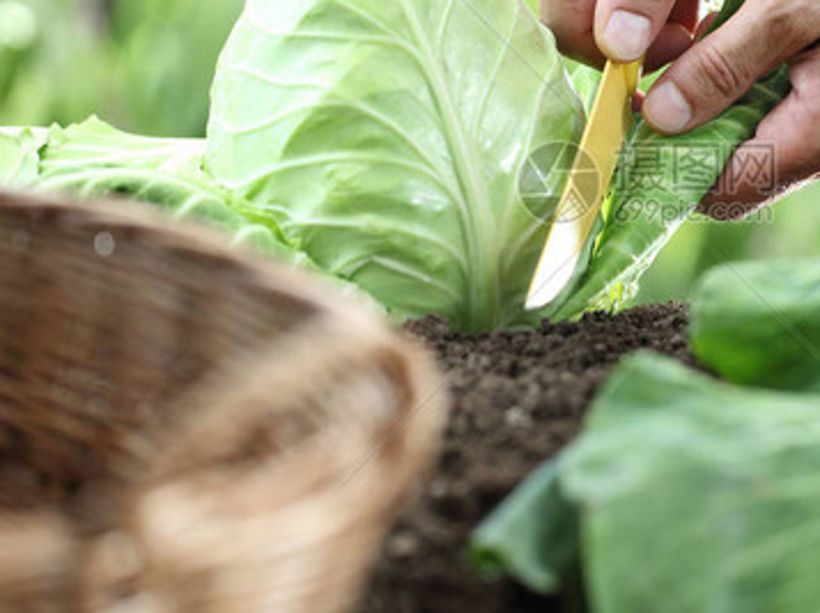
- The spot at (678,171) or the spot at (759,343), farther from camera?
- It's the spot at (678,171).
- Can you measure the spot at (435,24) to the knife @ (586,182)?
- 3.7 inches
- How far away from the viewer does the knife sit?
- 33.4 inches or so.
